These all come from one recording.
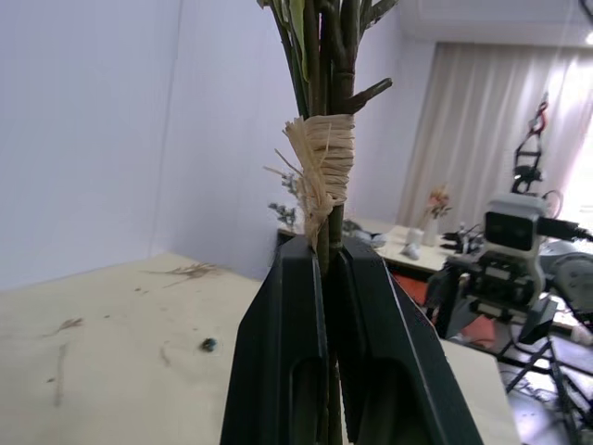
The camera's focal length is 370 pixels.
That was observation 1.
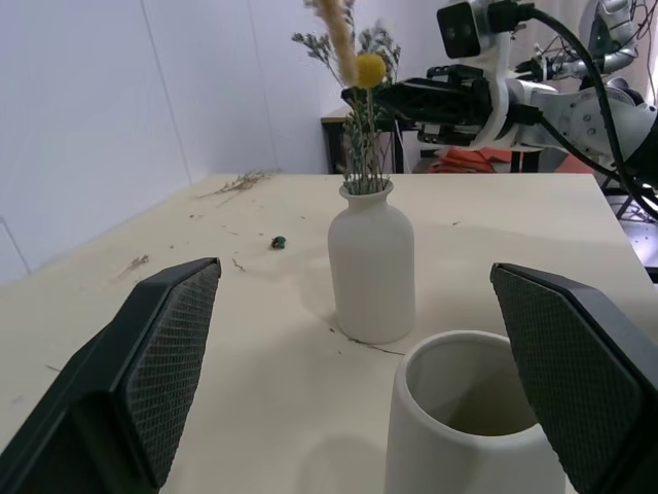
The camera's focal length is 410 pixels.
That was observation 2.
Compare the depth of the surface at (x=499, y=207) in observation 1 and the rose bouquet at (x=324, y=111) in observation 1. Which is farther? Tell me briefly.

The surface at (x=499, y=207) in observation 1 is further.

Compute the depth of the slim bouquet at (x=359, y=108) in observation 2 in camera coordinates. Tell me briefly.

It's about 282 mm away.

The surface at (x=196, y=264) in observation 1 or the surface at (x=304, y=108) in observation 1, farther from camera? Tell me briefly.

The surface at (x=196, y=264) in observation 1.

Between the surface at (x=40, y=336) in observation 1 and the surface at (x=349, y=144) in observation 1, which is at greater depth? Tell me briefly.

The surface at (x=40, y=336) in observation 1, I'd say.

